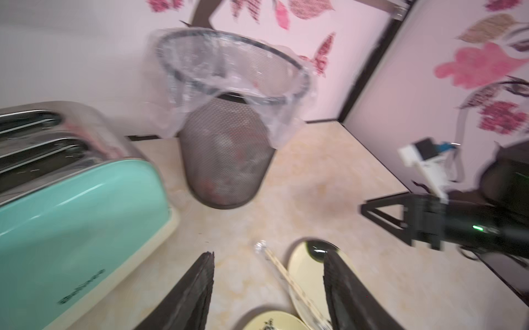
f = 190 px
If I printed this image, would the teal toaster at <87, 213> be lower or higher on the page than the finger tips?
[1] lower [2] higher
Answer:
[2] higher
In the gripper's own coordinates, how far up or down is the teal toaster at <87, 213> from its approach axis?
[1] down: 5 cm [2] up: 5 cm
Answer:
[1] down: 5 cm
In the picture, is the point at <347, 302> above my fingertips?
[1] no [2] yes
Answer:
[1] no
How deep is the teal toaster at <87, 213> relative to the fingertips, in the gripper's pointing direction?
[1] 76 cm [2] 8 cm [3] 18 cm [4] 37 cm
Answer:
[2] 8 cm
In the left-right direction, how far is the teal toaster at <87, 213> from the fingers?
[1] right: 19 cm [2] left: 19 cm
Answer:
[2] left: 19 cm
